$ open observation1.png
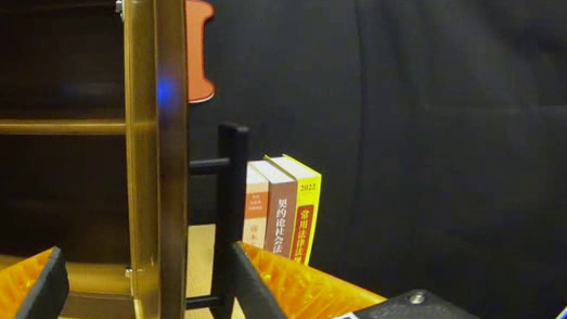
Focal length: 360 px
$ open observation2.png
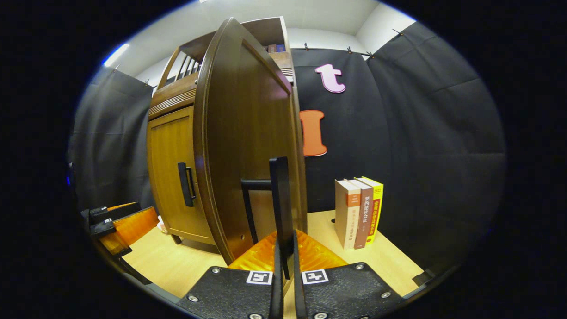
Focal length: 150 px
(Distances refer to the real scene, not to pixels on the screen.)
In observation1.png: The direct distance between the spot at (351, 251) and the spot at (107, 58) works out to 1.048 meters.
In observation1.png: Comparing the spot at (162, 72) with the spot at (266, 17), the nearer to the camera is the spot at (162, 72).
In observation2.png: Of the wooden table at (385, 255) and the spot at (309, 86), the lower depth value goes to the wooden table at (385, 255).
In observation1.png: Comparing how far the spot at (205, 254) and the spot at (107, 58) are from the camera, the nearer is the spot at (107, 58).
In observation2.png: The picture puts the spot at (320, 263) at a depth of 0.070 meters.
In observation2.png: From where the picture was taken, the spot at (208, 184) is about 0.106 meters away.
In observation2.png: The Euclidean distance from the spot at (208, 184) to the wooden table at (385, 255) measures 0.578 meters.
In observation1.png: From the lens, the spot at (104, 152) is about 0.665 meters away.
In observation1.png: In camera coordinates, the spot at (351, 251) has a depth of 1.204 meters.
